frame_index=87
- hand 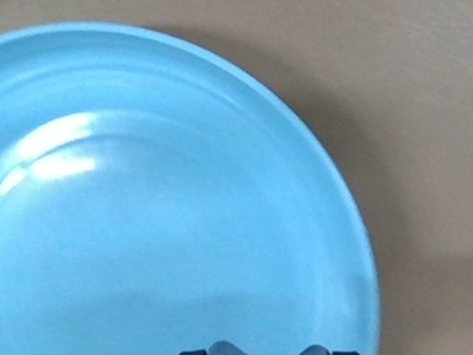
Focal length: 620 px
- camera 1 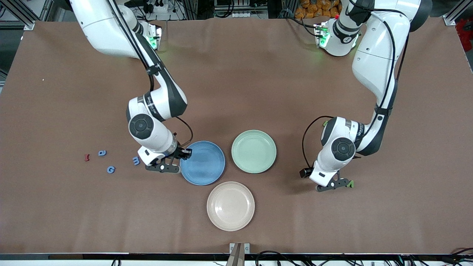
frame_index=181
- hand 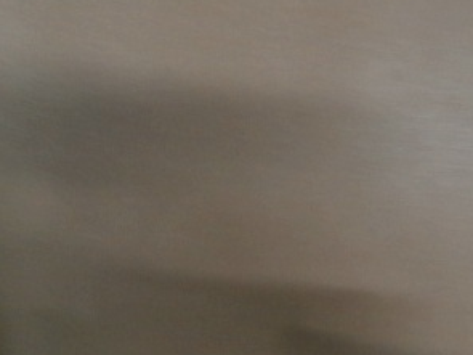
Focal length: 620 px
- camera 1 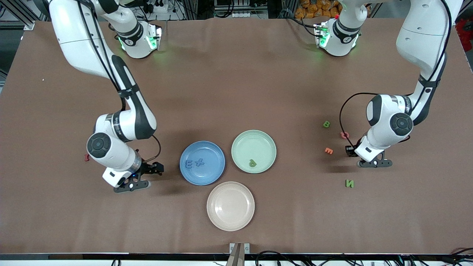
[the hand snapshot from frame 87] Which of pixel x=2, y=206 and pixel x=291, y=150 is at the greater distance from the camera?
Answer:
pixel x=2, y=206
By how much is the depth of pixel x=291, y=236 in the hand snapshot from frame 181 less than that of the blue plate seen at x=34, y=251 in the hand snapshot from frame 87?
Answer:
3.5 centimeters
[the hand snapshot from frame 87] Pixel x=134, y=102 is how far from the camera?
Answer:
around 23.3 centimeters
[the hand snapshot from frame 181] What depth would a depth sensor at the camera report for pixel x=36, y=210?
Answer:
around 23.3 centimeters
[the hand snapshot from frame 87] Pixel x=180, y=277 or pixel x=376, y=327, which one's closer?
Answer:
pixel x=376, y=327
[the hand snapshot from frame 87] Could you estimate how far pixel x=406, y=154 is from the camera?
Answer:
around 22.4 centimeters
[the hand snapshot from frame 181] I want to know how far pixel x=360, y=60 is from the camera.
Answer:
around 21.1 centimeters
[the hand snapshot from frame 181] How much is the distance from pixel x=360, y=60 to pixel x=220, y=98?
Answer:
around 5.1 centimeters
